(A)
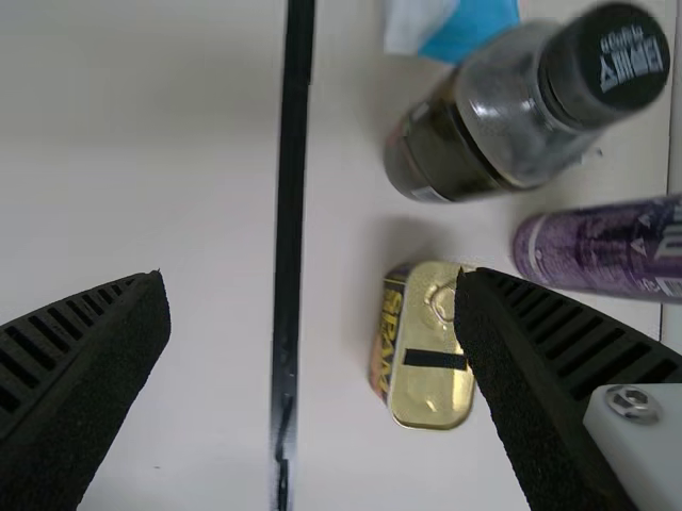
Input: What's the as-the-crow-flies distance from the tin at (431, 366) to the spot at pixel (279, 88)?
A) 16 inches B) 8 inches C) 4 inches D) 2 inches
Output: B)
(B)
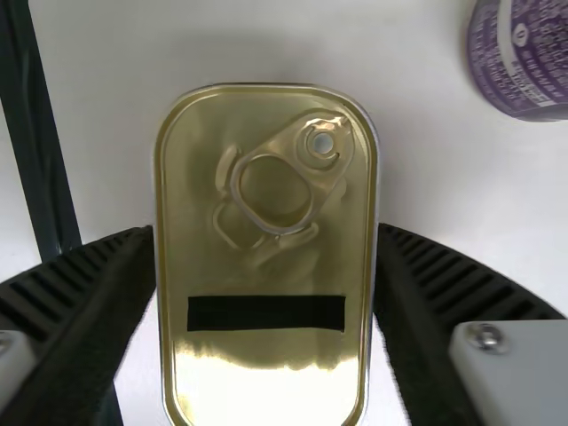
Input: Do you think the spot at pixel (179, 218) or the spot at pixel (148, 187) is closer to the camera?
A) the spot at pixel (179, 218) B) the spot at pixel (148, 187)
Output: A)
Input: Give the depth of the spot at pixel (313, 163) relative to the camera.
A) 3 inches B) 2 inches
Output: A)
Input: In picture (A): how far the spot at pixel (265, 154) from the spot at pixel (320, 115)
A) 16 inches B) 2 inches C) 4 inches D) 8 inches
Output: B)
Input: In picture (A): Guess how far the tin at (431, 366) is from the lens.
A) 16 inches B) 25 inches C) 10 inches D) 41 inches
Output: C)
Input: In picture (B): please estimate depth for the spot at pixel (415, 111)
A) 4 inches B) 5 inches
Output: B)
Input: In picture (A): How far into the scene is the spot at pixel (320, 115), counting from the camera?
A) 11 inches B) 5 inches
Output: A)
